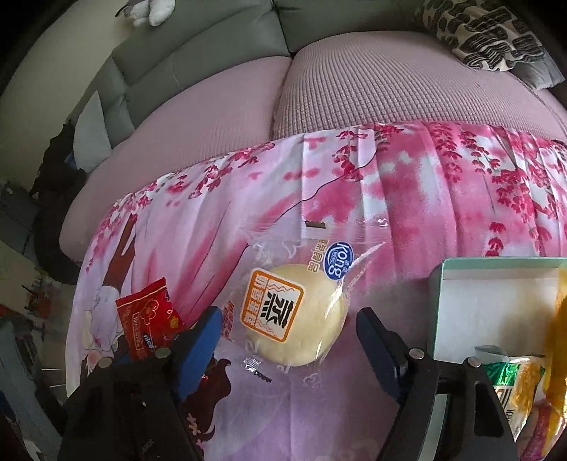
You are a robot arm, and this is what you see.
Which is further off, the teal box at (x=467, y=277) or point (x=195, y=208)?
point (x=195, y=208)
Which is further off, point (x=160, y=234) or point (x=319, y=405)?
point (x=160, y=234)
Which is further off, point (x=206, y=124) or point (x=369, y=168)?
point (x=206, y=124)
